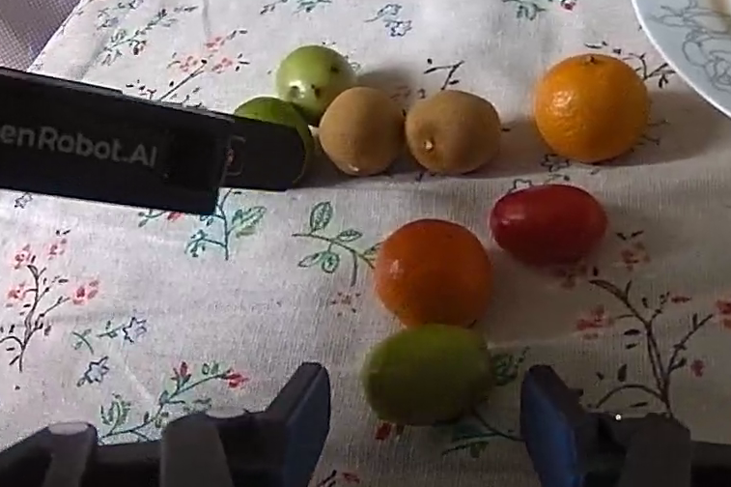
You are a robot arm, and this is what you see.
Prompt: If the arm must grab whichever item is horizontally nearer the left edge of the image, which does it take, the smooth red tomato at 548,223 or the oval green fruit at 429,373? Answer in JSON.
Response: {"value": "the oval green fruit"}

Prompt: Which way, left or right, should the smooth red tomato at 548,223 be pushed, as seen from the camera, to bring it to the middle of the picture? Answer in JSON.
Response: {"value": "left"}

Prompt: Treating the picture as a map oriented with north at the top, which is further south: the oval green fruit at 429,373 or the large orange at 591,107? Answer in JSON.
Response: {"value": "the oval green fruit"}

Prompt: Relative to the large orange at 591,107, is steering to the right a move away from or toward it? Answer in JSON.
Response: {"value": "toward"}

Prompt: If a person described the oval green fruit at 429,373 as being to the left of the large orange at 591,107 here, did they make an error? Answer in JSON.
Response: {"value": "no"}

